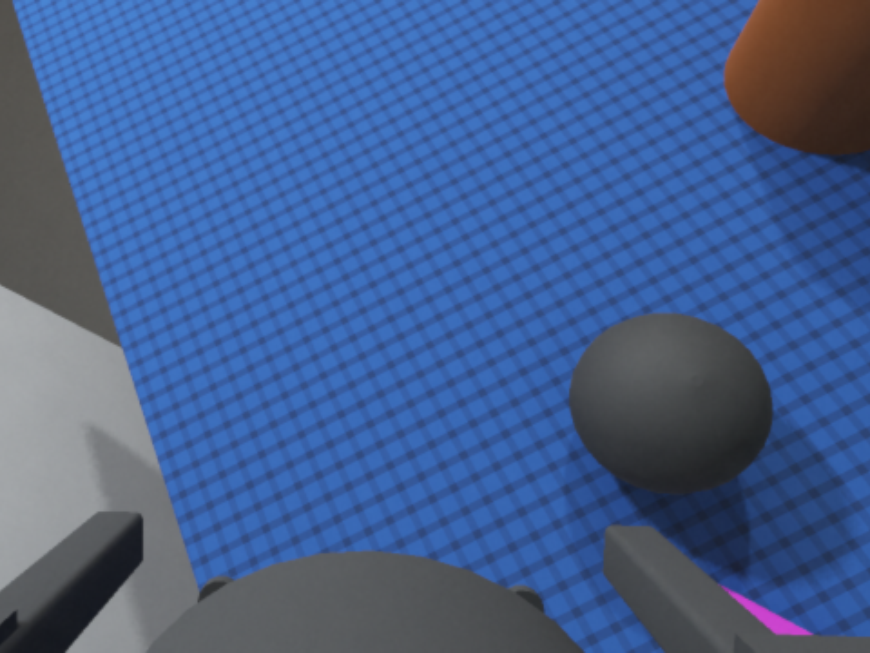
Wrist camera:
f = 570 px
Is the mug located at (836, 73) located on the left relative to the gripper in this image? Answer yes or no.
no
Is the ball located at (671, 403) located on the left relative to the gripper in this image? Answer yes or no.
no
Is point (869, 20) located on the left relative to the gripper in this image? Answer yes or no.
no
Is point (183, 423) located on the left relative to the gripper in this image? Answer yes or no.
yes
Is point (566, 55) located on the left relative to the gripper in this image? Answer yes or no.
no
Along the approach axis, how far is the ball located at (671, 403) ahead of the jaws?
6.0 cm
